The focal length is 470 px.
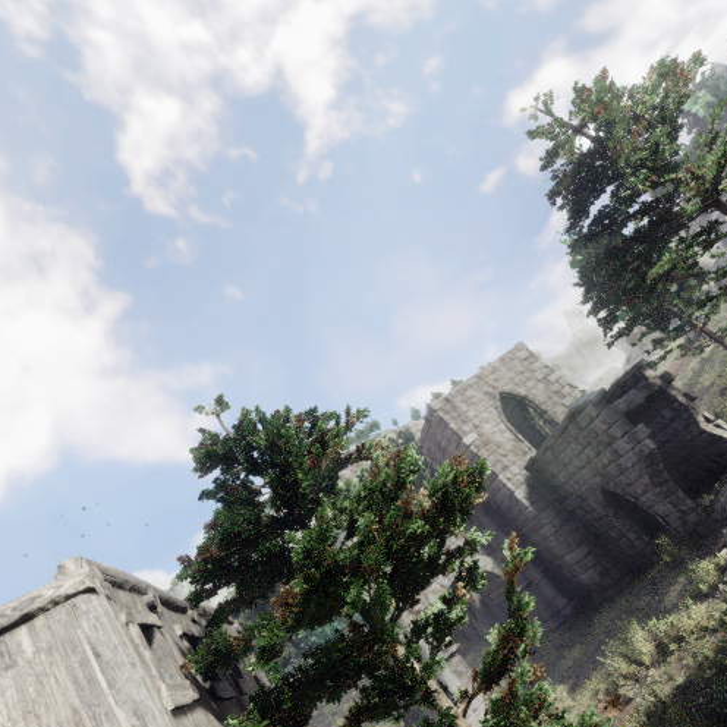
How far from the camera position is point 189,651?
25.4 ft

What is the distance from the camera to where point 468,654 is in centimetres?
2736

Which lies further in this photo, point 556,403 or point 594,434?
point 556,403

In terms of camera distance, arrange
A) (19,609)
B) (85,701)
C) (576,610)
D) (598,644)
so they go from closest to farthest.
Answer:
(85,701) → (19,609) → (598,644) → (576,610)

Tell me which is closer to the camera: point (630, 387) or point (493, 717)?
point (493, 717)

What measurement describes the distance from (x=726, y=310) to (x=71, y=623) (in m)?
49.3

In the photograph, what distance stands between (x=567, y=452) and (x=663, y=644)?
6369 mm

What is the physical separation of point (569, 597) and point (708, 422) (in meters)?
8.73

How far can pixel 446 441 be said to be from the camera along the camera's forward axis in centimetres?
2192

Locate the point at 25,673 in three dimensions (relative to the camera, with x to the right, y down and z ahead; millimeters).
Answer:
(-4012, 3687, 5068)

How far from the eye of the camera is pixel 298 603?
22.1 ft

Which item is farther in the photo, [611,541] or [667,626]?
[611,541]

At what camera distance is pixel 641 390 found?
1646 centimetres

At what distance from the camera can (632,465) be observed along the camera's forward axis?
1491 centimetres

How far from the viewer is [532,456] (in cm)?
1894

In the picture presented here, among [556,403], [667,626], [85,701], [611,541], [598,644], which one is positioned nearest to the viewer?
[85,701]

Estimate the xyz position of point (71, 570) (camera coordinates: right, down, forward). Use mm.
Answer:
(-3951, 2810, 5879)

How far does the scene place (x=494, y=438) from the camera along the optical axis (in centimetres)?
2063

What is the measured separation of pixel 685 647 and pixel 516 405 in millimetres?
15532

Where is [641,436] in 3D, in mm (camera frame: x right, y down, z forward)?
(7972, 2178, 14223)

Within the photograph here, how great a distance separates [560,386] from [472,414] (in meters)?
4.42

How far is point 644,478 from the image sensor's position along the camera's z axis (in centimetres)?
1487

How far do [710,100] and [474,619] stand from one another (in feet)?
288
